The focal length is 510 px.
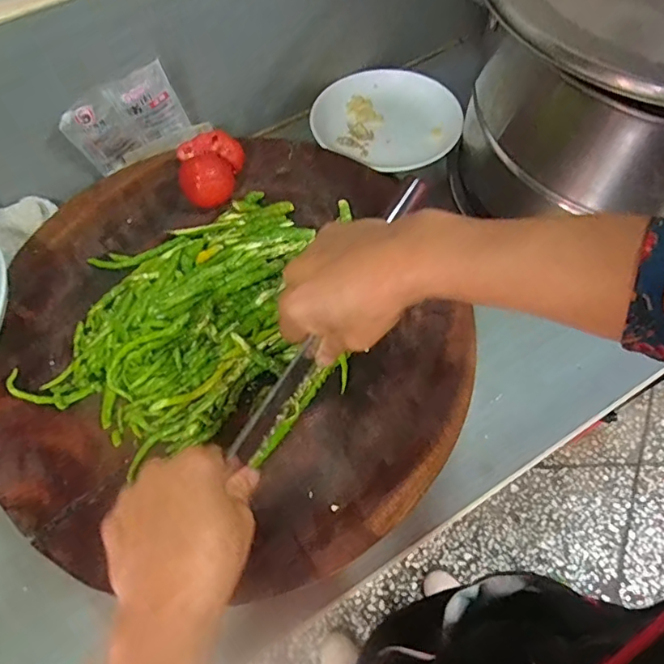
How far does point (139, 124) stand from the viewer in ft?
1.60

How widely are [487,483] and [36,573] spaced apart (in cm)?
37.5

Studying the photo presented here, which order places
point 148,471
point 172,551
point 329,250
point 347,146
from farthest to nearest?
point 347,146 → point 329,250 → point 148,471 → point 172,551

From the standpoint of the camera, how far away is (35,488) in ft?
1.31

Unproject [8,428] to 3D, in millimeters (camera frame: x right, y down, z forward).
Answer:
(-266, 80, 419)

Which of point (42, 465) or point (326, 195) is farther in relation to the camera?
point (326, 195)

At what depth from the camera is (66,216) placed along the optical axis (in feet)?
1.64

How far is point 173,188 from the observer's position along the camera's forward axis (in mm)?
518

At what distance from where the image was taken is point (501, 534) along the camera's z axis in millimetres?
1142

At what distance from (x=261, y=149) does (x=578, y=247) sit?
373 millimetres

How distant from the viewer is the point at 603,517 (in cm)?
114.0

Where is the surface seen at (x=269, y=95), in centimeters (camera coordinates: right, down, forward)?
(-7.2, -27.2, 58.8)

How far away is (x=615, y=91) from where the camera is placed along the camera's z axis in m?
0.34

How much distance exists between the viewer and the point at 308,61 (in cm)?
58.3

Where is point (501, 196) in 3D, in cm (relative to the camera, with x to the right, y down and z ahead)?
(16.9, -13.5, 50.7)

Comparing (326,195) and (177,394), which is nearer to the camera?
(177,394)

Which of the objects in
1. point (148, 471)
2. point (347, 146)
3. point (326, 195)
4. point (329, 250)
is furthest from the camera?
point (347, 146)

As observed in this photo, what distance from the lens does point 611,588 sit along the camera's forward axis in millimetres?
1066

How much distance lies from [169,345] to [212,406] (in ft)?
0.22

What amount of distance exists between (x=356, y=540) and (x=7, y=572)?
0.922ft

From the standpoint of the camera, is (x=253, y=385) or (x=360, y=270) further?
(x=253, y=385)

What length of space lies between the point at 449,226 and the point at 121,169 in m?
0.38

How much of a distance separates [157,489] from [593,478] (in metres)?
1.17
